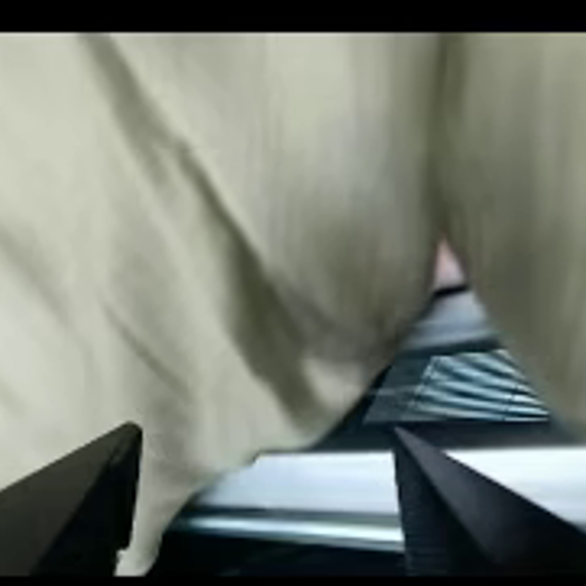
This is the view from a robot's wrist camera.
What is the depth value of the spot at (341, 474)?

22.5 centimetres

What is the depth value of the spot at (545, 545)?

10.9 centimetres

What is the depth value of the spot at (552, 477)?

18.7 centimetres

What is the depth value of the spot at (458, 448)?

19.5 centimetres

What is the depth value of the spot at (529, 438)?

18.2 centimetres

What is the depth value of the spot at (182, 526)?

28.9 centimetres

Say how far the spot at (552, 477) is from the spot at (458, 448).

2.3 centimetres

Is the separation between the spot at (296, 555) and the camera under 21 centimetres? Yes or no?

No

